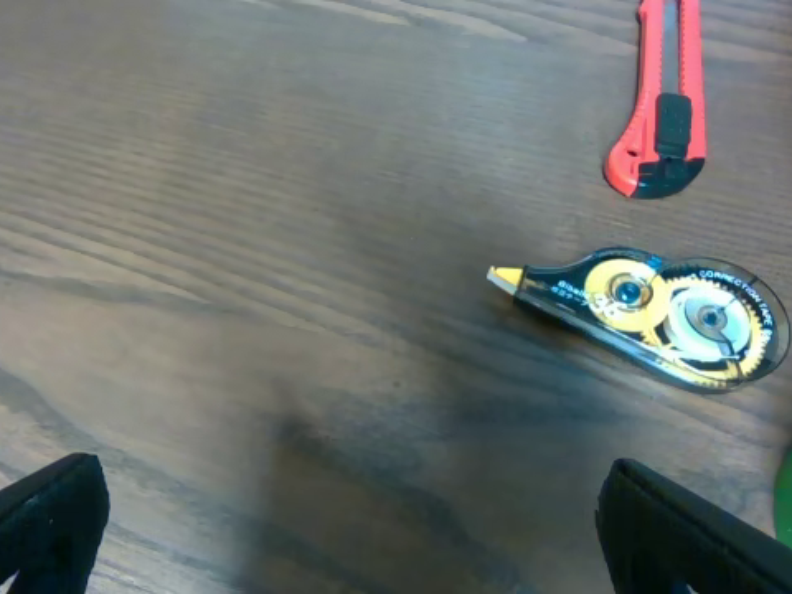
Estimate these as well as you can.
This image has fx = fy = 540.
How far does the hand need to go straight ahead to be even with the red utility knife, in centimeters? 17.3 centimeters.
Which direction and how far sideways to align the fingertips with the red utility knife, in centimeters? 13.9 centimeters right.
Which one, up or down in the camera frame, makes the tool point straight at the red utility knife? Up.
